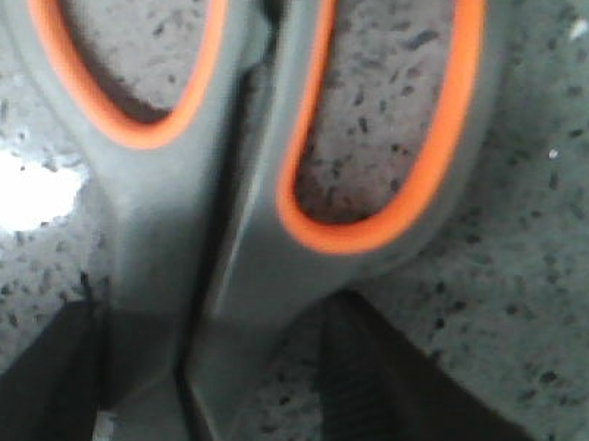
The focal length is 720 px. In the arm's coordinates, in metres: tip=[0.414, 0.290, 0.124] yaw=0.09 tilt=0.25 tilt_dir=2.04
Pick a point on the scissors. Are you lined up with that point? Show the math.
Scissors: at (166, 215)
Going straight down, the gripper lands at: (218, 349)
Offset right in the picture ~ -0.007 m
Offset up in the picture ~ 0.023 m
Picture right, in the arm's axes = (cos(yaw), sin(yaw)) = (cos(0.09), sin(0.09)) = (0.996, 0.090)
Picture up, in the arm's axes = (-sin(yaw), cos(yaw)) = (-0.090, 0.996)
Move = offset right * picture right + offset up * picture up = -0.007 * (0.996, 0.090) + 0.023 * (-0.090, 0.996) = (-0.009, 0.022) m
Target = tip + move = (0.414, 0.290) + (-0.009, 0.022) = (0.405, 0.312) m
Distance to move = sqrt((-0.009)**2 + 0.022**2) = 0.024 m
Lined up (within 0.02 m)? 0.024 >= 0.02, so no
